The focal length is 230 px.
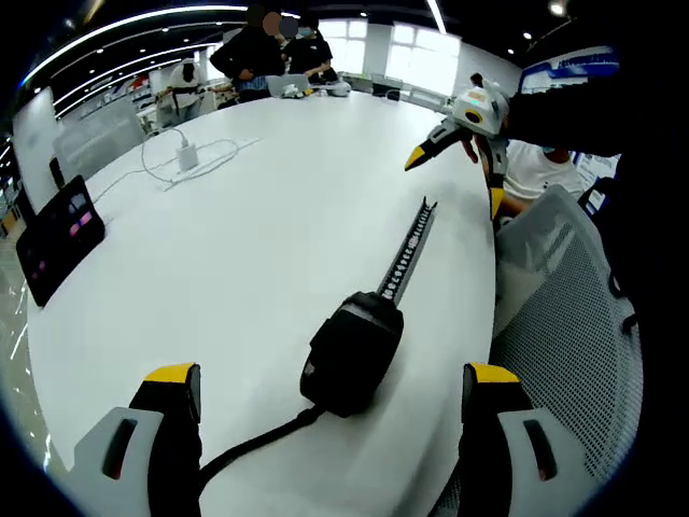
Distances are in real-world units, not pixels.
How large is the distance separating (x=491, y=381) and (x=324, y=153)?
0.52 metres

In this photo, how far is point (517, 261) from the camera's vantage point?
283 mm

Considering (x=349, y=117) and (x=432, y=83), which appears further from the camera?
(x=432, y=83)

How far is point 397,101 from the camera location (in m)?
1.43

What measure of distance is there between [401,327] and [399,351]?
91mm

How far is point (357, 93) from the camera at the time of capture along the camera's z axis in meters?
1.49

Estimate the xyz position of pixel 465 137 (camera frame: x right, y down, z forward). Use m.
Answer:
(0.209, -0.207, 0.294)

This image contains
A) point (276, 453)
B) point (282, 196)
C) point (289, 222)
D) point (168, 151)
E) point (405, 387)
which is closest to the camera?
point (276, 453)

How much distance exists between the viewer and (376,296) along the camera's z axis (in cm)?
14.2

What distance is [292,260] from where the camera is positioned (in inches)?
10.36

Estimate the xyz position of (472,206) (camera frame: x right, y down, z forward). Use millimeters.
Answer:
(275, -116, 407)

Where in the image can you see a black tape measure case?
(352,351)

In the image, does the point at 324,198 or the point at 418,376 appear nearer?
the point at 418,376

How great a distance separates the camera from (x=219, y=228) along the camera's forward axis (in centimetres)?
28.6

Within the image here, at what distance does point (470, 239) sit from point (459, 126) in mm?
190

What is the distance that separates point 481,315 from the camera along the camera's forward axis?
9.28 inches

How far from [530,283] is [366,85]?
471.1 cm

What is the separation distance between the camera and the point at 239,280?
0.23m
